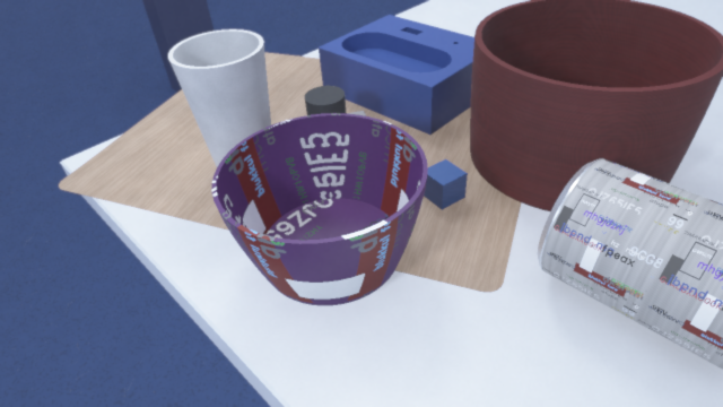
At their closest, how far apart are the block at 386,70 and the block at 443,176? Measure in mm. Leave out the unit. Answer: 69
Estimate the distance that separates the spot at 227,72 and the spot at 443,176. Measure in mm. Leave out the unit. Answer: 164
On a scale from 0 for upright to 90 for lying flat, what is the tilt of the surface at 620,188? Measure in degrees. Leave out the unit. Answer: 80
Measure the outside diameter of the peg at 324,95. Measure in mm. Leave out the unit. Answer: 32
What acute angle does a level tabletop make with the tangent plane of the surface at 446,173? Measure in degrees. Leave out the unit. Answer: 0
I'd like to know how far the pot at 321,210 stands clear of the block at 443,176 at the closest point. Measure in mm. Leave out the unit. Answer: 31
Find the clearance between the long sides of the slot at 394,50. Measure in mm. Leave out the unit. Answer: 53
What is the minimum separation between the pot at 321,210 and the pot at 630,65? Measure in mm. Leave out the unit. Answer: 68
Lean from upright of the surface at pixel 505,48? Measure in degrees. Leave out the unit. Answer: 1
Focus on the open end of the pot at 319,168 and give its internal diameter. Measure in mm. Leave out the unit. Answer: 121
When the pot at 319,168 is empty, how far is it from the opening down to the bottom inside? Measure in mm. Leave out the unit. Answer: 62
